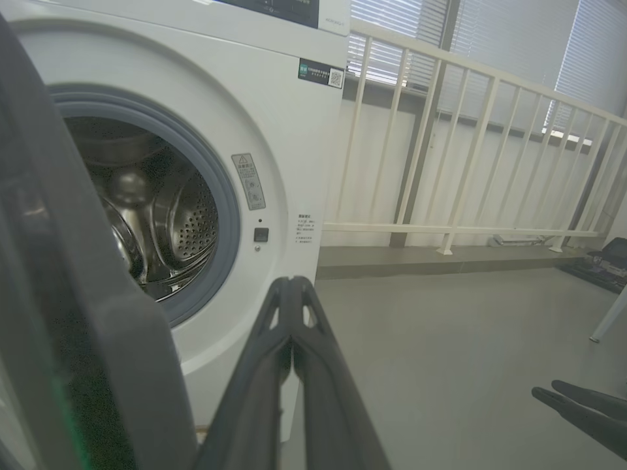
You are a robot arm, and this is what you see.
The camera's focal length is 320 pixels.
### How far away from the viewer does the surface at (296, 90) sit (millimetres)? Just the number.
405

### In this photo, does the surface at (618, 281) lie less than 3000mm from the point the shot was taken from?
yes

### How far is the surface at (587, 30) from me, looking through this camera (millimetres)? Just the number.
1562

